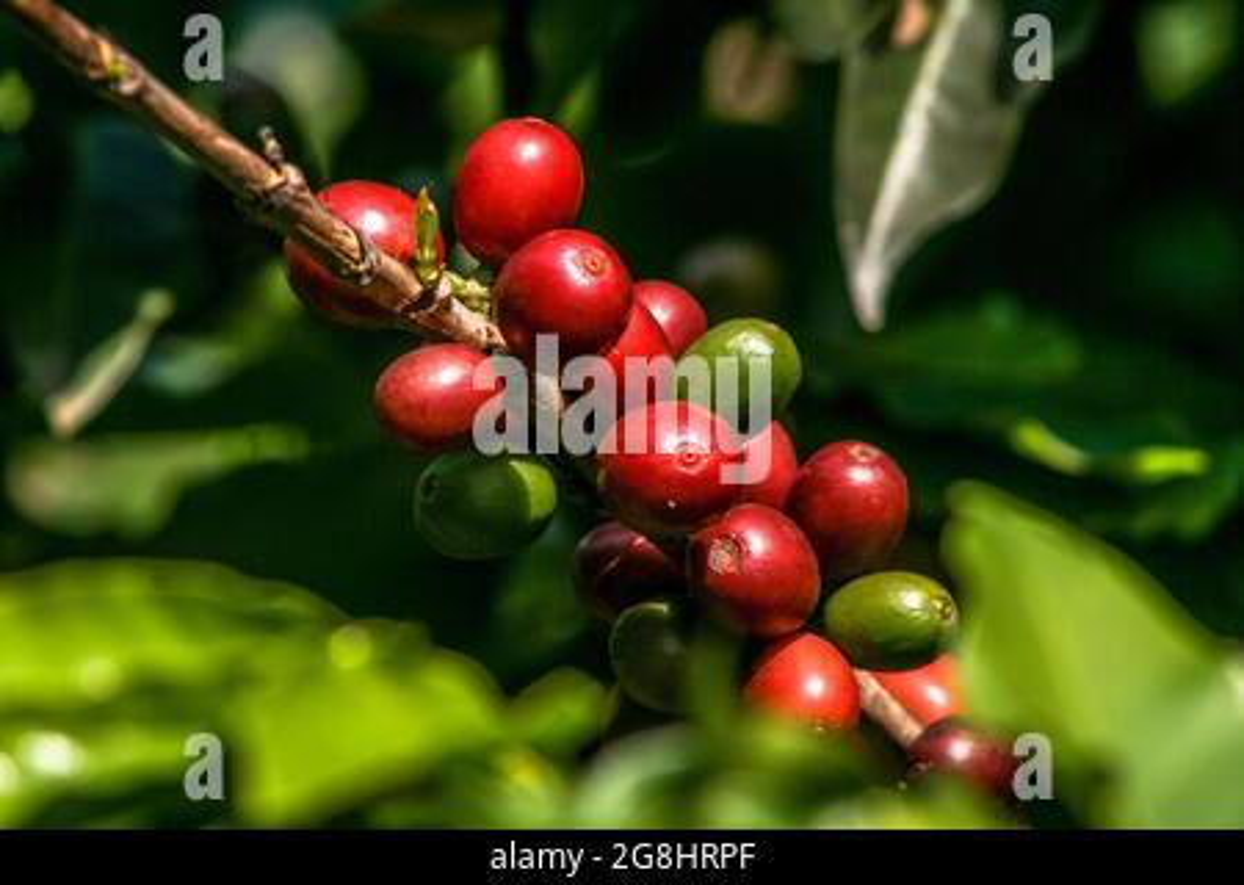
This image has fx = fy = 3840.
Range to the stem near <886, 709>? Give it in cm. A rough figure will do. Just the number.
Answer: 41
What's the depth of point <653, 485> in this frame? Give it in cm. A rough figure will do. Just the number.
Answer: 39
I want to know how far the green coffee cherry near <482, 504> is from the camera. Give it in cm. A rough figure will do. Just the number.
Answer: 40
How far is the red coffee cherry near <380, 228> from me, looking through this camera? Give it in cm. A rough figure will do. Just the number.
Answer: 40
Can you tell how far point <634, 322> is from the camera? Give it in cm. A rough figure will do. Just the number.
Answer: 41
